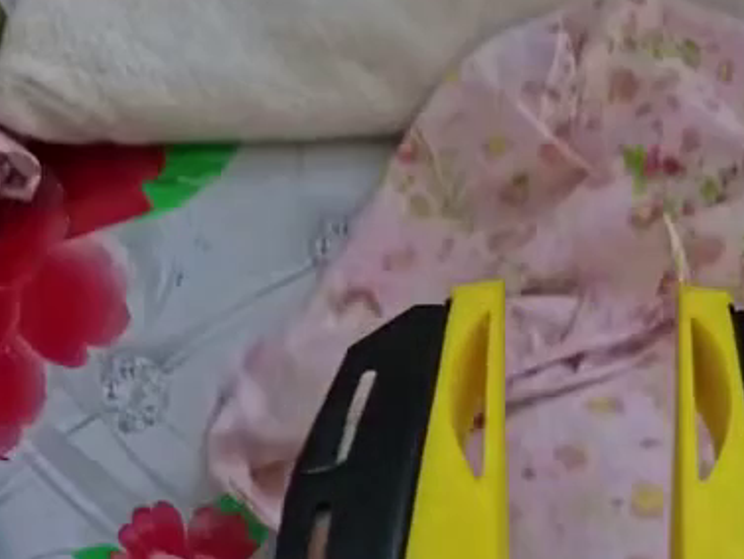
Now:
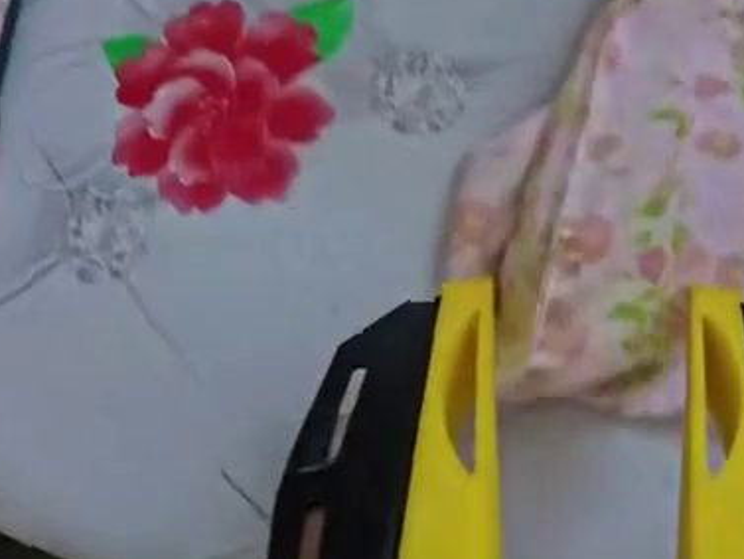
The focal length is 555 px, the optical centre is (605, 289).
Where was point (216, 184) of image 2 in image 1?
out of view
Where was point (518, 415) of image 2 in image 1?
out of view
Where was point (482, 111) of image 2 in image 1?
hidden
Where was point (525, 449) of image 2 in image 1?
out of view
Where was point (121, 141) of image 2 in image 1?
out of view
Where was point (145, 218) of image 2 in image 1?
out of view
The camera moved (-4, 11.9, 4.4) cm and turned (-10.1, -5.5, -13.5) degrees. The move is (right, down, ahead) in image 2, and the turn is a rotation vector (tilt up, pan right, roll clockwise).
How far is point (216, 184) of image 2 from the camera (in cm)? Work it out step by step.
Match in image 1: out of view, so can't triangulate
Depth ≈ 15.7 cm
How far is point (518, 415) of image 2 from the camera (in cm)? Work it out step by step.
Match in image 1: out of view, so can't triangulate
Depth ≈ 19.2 cm
